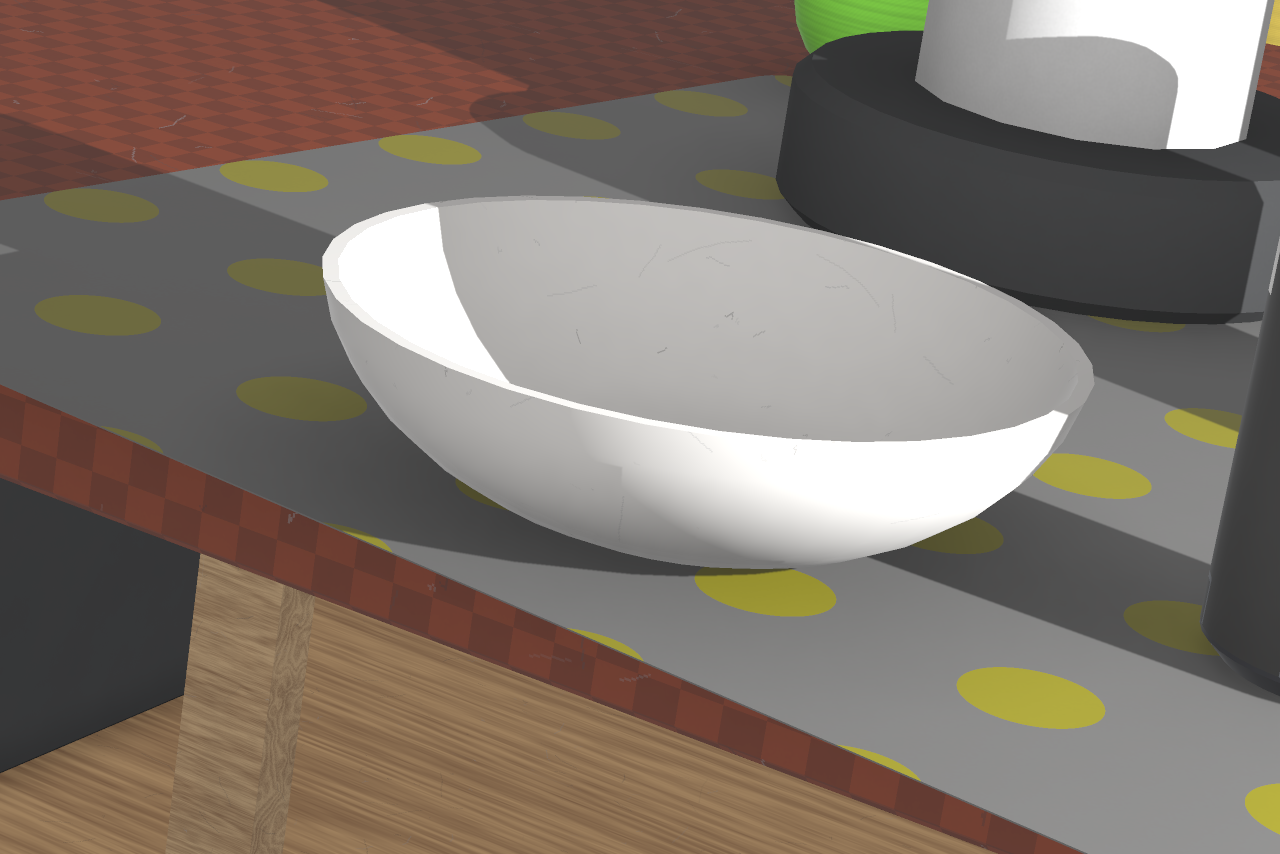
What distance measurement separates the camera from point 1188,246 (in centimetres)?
86.1

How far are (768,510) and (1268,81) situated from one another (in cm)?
55.6

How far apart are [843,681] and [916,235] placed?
257 mm

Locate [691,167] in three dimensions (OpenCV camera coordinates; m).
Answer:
(0.013, -0.066, 0.943)

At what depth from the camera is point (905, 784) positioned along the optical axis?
651mm

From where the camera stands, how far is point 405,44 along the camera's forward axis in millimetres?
1026

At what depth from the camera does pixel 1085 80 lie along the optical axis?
876 millimetres

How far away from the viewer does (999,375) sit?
720 mm

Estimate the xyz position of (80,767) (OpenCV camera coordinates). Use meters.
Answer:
(-0.368, 0.224, 2.451)

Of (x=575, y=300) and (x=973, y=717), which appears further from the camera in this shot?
(x=575, y=300)

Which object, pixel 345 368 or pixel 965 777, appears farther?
pixel 345 368

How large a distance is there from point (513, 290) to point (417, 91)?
9.70 inches

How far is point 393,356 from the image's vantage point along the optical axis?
647mm

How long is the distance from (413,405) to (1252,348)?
279mm

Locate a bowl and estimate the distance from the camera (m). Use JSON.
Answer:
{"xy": [699, 361], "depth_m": 0.747}

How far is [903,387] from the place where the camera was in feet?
2.411

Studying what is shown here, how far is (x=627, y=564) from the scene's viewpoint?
0.668 m

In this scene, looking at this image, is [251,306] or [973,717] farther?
[251,306]
